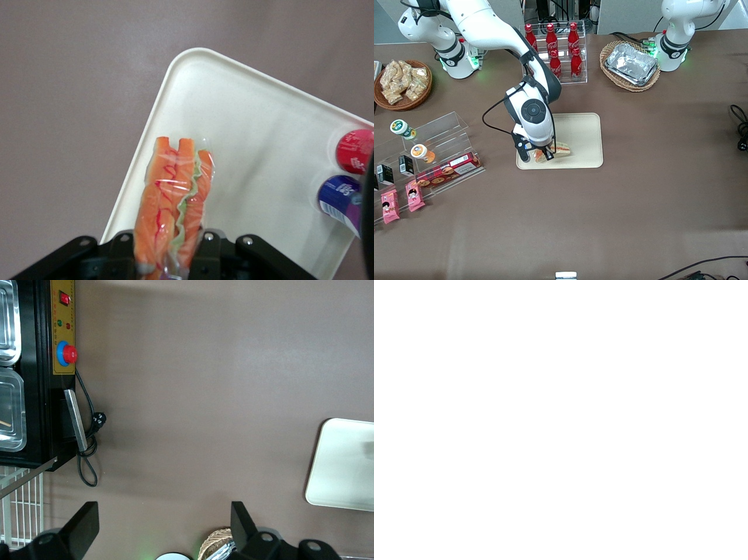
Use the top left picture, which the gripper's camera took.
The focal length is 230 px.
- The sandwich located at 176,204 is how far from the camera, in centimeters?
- 11.5 centimeters.
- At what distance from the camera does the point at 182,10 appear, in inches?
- 9.0 inches.
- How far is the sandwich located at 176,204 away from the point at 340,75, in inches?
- 9.4 inches.
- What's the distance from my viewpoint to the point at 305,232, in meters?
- 0.265 meters.
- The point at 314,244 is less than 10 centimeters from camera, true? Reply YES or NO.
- NO.
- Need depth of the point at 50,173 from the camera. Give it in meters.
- 0.244 meters.
